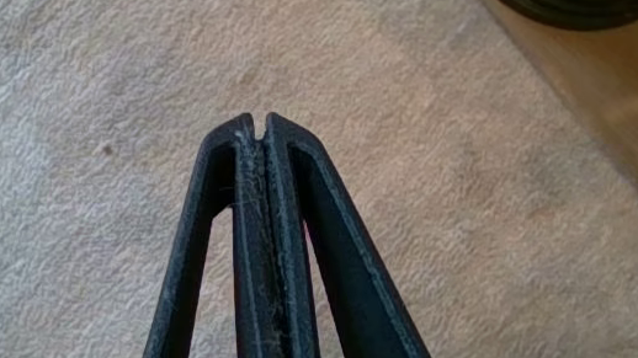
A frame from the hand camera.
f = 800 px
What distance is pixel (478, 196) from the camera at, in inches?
Its depth is about 27.7 inches.
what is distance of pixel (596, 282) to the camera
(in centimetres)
Pixel (596, 282) sits about 71.4 centimetres away.
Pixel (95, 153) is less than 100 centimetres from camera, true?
yep
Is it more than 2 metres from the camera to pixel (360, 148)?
nope
